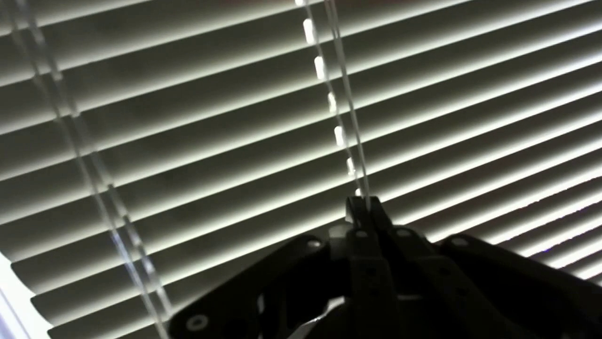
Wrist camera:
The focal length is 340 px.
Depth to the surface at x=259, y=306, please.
3.7 in
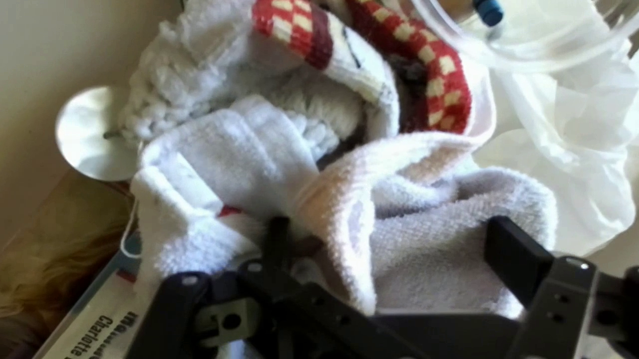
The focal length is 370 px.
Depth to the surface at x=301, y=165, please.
5.2 in
